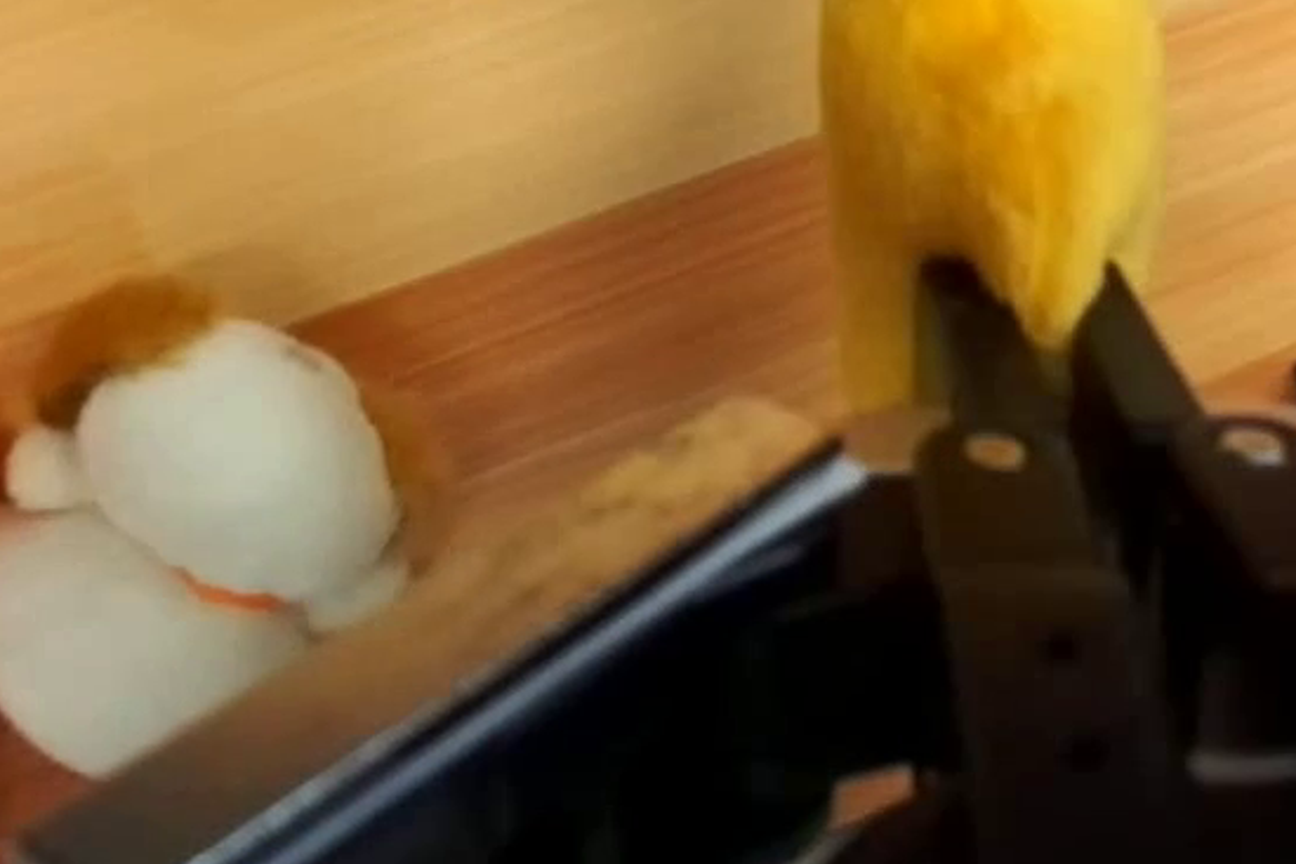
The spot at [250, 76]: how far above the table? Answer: 0.0 centimeters
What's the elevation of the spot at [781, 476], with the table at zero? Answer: 11.7 centimeters
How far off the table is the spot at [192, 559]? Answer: 3.2 centimeters
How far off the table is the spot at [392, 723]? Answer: 13.5 centimeters
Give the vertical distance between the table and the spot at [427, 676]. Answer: 13.1 centimeters
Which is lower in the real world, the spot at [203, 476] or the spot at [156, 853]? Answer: The spot at [203, 476]
